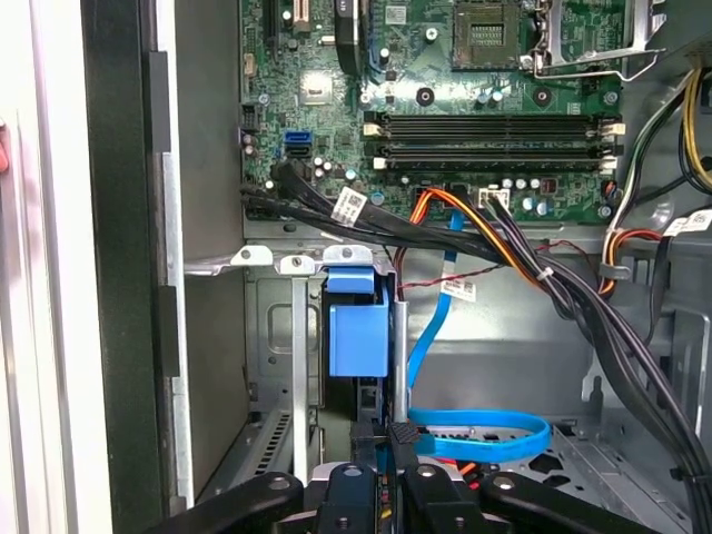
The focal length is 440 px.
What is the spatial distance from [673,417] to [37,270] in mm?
406

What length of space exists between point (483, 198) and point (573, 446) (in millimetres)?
174

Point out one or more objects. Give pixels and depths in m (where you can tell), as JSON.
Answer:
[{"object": "blue cable", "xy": [481, 451]}, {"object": "disk", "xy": [358, 339], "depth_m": 0.159}]

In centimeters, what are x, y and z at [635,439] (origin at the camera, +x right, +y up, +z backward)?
(17.5, -10.4, -27.0)

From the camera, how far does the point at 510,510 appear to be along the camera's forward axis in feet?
0.327

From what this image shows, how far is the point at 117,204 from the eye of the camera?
0.463ft

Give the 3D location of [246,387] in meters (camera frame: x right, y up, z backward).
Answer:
(-0.075, -0.081, -0.310)

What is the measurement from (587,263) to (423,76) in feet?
0.549

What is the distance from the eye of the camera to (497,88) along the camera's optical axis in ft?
0.930

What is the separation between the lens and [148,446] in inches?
5.88

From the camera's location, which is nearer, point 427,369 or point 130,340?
point 130,340

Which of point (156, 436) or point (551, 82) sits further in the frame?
point (551, 82)

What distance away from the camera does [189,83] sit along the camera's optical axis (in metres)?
0.204

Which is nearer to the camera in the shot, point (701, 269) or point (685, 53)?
point (701, 269)

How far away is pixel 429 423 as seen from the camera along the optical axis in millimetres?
215

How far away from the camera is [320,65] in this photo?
0.286 metres

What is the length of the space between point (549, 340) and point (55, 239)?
0.369 meters

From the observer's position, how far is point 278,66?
0.287 m
